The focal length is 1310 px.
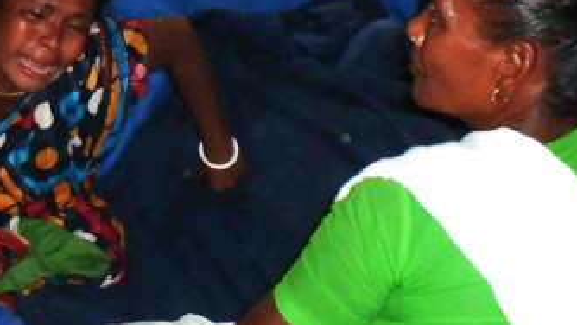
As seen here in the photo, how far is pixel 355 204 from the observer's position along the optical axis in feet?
5.02

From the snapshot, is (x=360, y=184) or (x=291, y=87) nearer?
(x=360, y=184)

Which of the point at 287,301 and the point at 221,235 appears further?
the point at 221,235

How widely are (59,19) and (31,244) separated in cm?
54

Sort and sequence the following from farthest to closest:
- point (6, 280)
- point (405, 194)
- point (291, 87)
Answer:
1. point (291, 87)
2. point (6, 280)
3. point (405, 194)

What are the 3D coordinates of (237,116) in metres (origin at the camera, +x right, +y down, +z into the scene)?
(-0.12, -0.10, 2.98)

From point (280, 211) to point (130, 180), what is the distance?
0.39m

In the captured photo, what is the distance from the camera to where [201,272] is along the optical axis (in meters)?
2.66

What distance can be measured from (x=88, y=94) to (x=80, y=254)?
32 centimetres

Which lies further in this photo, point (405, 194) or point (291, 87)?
point (291, 87)

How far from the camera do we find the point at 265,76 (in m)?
3.09

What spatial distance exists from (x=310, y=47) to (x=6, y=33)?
111 centimetres

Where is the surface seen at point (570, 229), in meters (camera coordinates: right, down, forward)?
(0.34, 0.08, 1.56)

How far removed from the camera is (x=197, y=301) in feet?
8.53

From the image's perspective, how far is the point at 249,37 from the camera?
3.18 meters

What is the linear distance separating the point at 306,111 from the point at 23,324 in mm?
795

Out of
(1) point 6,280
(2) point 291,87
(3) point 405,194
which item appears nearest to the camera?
(3) point 405,194

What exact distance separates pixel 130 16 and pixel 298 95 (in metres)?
0.56

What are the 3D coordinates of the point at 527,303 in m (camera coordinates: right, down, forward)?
(0.28, 0.16, 1.53)

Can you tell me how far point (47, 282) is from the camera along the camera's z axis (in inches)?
103

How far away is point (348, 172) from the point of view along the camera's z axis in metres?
2.81

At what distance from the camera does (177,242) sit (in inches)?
108

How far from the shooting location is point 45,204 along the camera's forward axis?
2585 mm
